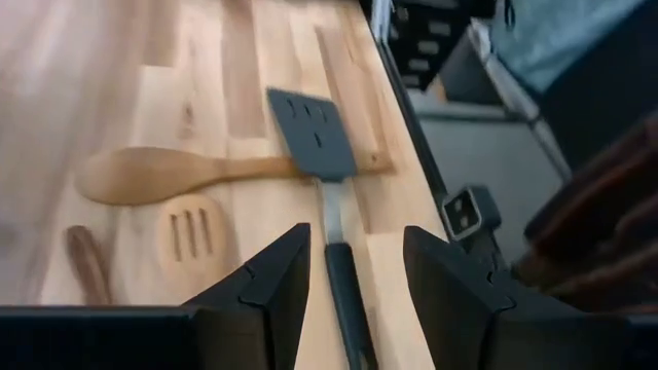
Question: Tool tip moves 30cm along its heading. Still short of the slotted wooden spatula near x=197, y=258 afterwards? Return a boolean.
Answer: False

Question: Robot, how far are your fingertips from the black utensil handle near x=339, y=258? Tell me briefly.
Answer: 19.5cm, roughly.

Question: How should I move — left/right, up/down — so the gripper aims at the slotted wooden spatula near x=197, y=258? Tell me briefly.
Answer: I'd say 12.1cm to the left and 9.4cm down.

